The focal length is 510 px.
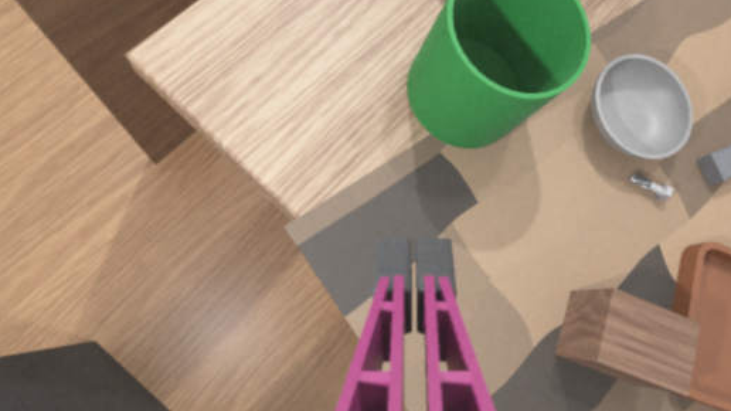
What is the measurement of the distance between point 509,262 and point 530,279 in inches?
0.77

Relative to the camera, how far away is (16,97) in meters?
1.003

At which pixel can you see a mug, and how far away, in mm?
[505,43], 368 mm

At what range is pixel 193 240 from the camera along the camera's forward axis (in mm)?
1004

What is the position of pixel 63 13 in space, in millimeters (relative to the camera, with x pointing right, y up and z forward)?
(-309, 197, 537)

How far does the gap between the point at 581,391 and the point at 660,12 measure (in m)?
0.325

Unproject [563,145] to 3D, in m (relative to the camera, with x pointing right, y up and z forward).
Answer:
(0.152, 0.046, 0.381)

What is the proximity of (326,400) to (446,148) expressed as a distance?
2.494ft

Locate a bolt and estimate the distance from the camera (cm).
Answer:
(652, 186), 37.6 cm

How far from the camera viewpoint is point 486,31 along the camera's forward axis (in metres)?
0.367

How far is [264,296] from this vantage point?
1004 millimetres

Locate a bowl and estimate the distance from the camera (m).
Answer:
(642,108), 0.395 m

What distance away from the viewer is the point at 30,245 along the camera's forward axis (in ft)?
3.136

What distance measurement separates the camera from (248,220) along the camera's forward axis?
1028 mm

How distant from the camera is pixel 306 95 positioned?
0.355 m

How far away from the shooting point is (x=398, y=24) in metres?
0.379

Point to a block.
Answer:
[629, 339]

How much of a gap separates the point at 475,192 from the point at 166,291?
78.4 cm
